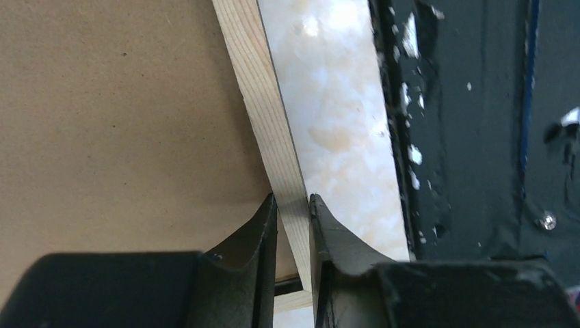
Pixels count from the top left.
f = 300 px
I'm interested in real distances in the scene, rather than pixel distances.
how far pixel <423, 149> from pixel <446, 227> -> 0.059 meters.
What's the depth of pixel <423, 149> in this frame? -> 0.159 meters.
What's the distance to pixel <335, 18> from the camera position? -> 0.129 meters.
